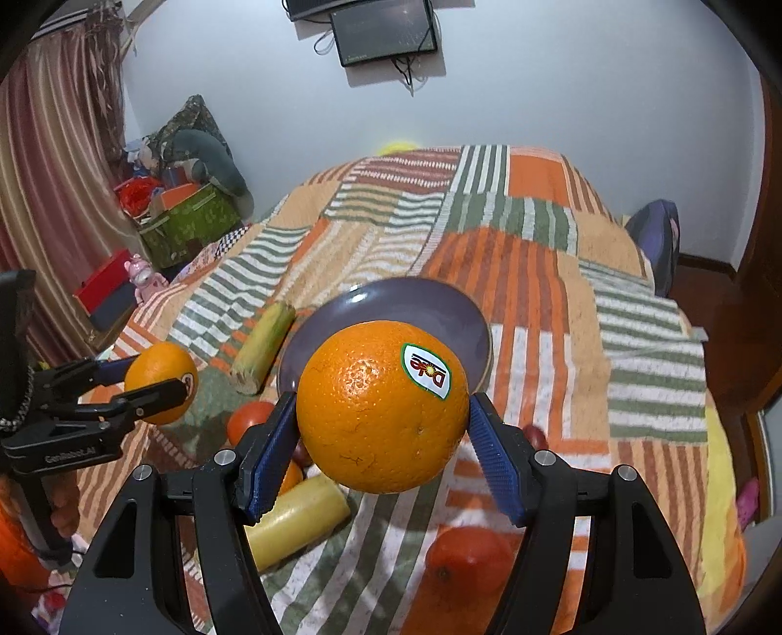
Is the big orange at (384, 400) wider than a width of 30 millimetres? Answer yes or no.
Answer:
Yes.
What is the camera-frame offset (left/right, up/down, forward/back) of the big orange at (384, 400) relative to the purple plate at (435, 307)? (in millimeters)
Answer:
51 millimetres left, 40 millimetres down, 198 millimetres back.
